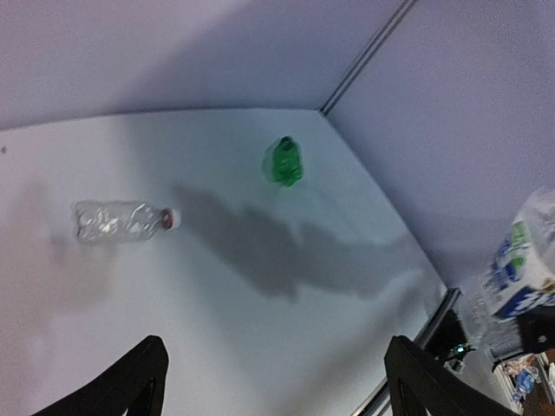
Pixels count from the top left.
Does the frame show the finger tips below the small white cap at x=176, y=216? Yes.
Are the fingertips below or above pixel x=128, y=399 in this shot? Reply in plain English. The fingertips appear above pixel x=128, y=399 in the shot.
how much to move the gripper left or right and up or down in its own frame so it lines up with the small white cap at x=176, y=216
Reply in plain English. To center the small white cap at x=176, y=216 on the tool axis, the gripper moves 0.153 meters left and 0.113 meters down.
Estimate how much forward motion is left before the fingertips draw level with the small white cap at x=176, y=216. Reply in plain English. The remaining forward travel before the fingers are even with the small white cap at x=176, y=216 is 0.326 meters.
